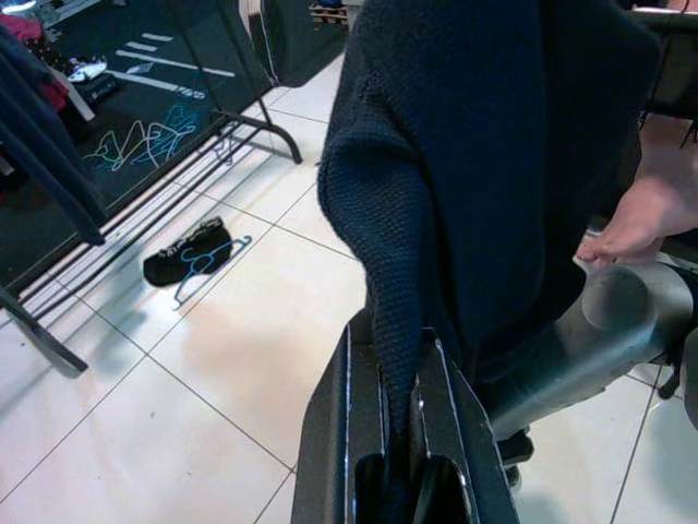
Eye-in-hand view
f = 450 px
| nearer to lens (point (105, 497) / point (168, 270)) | point (105, 497) |
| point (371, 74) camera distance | 0.090 m |
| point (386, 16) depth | 0.089 m |
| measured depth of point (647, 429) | 0.836 m |
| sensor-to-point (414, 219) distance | 0.083 m |
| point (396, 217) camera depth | 0.083 m |
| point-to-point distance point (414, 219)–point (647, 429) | 0.991 m |
